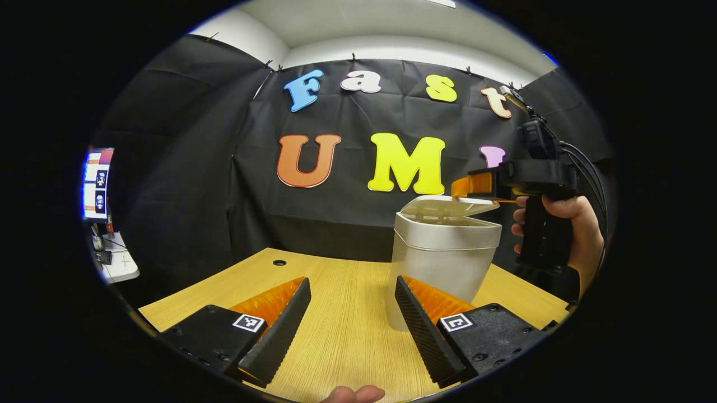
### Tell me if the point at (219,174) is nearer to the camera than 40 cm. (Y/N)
N

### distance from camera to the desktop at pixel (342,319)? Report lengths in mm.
309 mm or so.

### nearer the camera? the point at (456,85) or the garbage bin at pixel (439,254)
I'd say the garbage bin at pixel (439,254).

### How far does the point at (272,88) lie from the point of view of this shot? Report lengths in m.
0.689 m, roughly.

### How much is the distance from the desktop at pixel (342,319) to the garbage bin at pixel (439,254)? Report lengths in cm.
roughly 25.8 cm

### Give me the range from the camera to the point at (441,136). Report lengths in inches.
Maybe 26.3 in.

